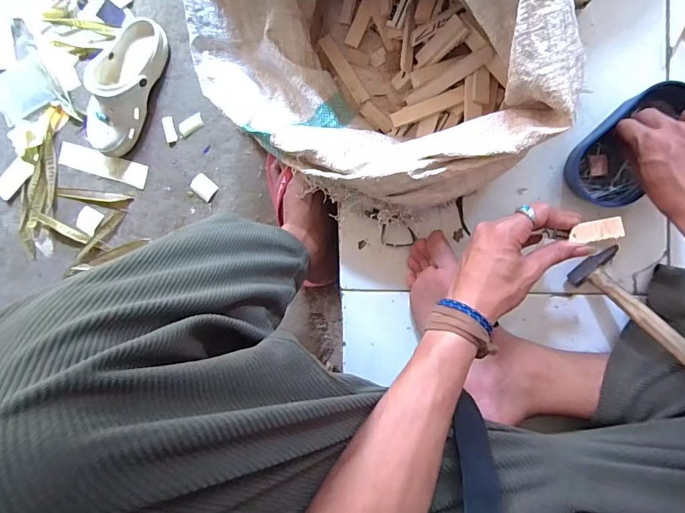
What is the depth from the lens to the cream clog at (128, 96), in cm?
71.6
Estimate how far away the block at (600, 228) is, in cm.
39.7
